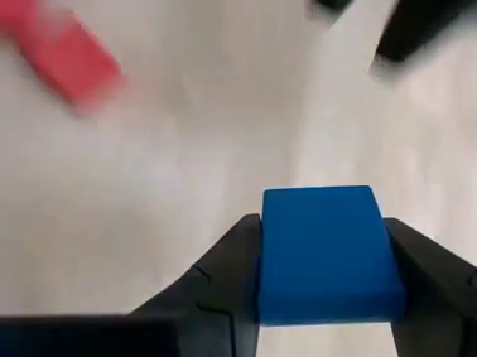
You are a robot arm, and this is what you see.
Prompt: Is the width of the blue block at pixel (328, 268) larger than 60 millimetres? True or false?
Response: false

Prompt: which way would the blue block at pixel (328, 268) have to go, left or right, to be in the middle of the frame horizontally?
Response: left

